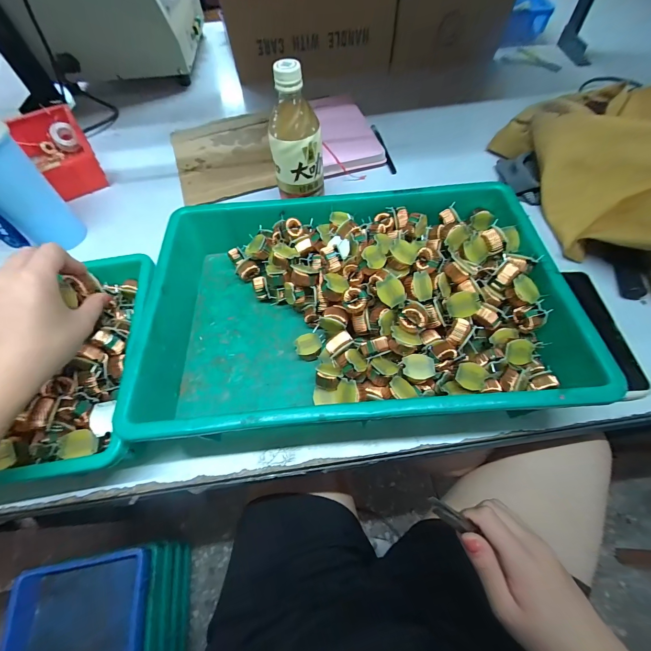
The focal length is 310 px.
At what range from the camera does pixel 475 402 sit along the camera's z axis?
256 millimetres

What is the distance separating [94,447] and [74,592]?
2.286 ft

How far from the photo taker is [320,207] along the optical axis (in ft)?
1.324

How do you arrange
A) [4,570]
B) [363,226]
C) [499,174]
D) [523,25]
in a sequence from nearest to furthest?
[363,226] < [499,174] < [523,25] < [4,570]

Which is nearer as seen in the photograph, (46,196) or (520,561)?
(520,561)

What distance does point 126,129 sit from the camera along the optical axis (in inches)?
25.52

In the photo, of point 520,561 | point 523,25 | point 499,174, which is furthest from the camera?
point 523,25

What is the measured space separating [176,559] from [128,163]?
933 millimetres

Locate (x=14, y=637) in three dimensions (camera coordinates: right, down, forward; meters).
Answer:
(-0.610, 0.612, 0.604)

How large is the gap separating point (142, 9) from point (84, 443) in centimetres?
85.2

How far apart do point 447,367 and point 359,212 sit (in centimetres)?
22.4

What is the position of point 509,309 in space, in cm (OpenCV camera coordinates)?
(20.2, -1.7, 33.8)

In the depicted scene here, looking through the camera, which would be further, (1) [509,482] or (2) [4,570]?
(2) [4,570]

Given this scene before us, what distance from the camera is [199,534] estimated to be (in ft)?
2.960

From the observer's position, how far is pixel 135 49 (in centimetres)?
67.9

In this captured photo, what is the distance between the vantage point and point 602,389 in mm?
257

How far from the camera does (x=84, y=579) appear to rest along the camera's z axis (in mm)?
682

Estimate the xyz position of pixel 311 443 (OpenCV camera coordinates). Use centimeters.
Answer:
(-1.4, 12.1, 31.6)

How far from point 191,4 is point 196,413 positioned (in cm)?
102.0

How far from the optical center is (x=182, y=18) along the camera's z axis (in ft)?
2.280

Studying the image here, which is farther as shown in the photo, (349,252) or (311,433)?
(349,252)

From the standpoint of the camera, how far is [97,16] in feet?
2.086

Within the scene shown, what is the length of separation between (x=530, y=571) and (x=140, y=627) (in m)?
0.778
